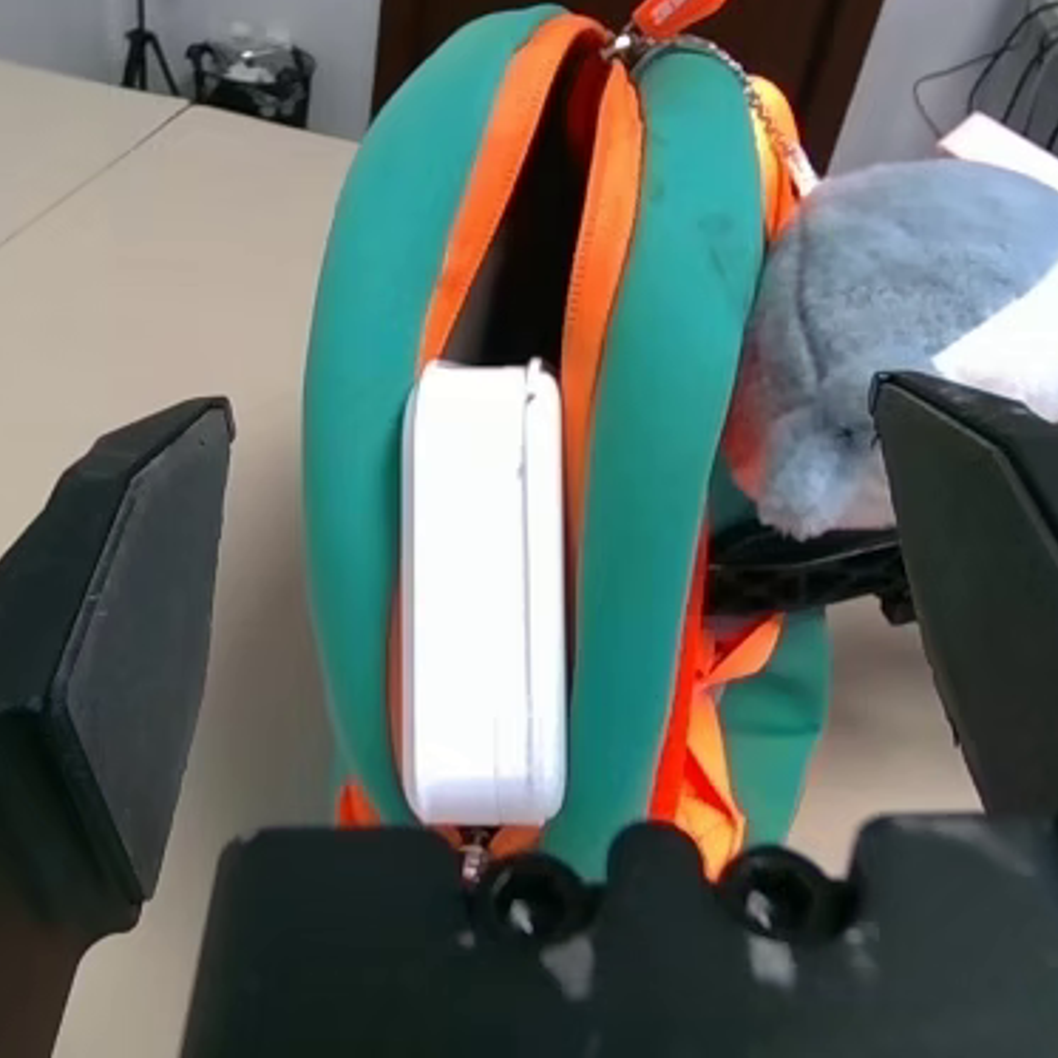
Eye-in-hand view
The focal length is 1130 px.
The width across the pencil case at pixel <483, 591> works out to 30 mm.
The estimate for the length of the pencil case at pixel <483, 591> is 84 mm.
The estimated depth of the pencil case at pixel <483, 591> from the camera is 203 mm.
